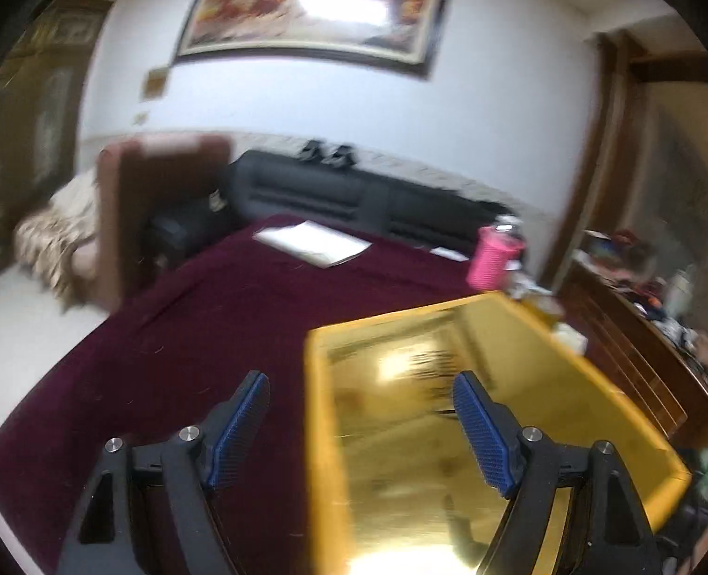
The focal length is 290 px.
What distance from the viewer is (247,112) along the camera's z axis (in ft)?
4.832

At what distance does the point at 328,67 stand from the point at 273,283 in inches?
61.74

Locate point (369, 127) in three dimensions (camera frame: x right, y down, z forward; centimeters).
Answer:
(8.9, -95.1, 151.1)

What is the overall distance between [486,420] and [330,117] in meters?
1.773

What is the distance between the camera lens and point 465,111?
1397mm

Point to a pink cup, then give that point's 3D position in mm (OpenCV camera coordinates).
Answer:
[490,260], at (328, -68, 632)

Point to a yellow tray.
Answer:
(320, 404)

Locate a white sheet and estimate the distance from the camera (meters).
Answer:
[310, 246], 0.608 meters

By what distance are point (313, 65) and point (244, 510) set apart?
1.905 m

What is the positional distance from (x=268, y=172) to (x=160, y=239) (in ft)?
2.278

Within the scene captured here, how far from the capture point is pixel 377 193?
1.500 m

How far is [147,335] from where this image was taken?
28.2 centimetres

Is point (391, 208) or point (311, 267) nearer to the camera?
point (311, 267)

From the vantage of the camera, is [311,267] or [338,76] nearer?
[311,267]

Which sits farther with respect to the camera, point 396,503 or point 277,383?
point 277,383

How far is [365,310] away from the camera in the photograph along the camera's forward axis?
0.454 meters

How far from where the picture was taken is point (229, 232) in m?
1.356

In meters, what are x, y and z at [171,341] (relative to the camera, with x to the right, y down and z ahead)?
(-0.218, 0.063, 0.287)

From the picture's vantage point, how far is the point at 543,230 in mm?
1691

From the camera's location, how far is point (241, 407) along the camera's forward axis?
0.083 metres
